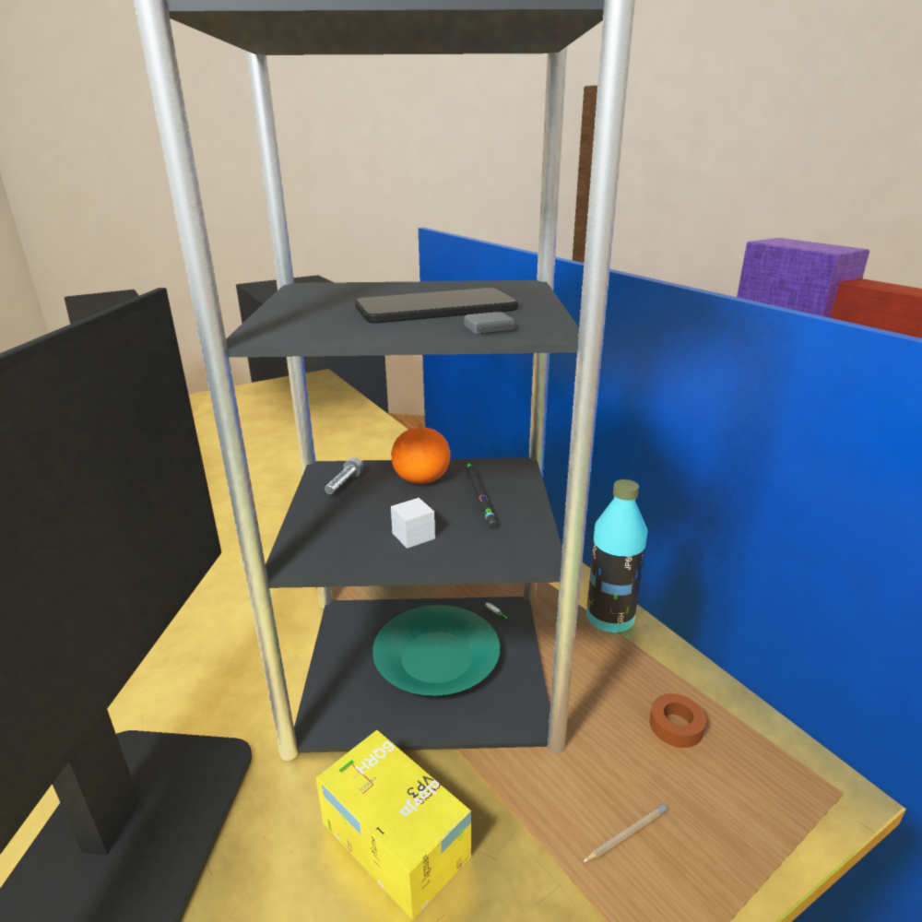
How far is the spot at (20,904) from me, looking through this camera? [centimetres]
~55.8 cm
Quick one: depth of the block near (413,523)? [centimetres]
~63.8 cm
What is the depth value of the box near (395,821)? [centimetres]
~56.1 cm
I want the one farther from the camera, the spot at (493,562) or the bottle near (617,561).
the bottle near (617,561)
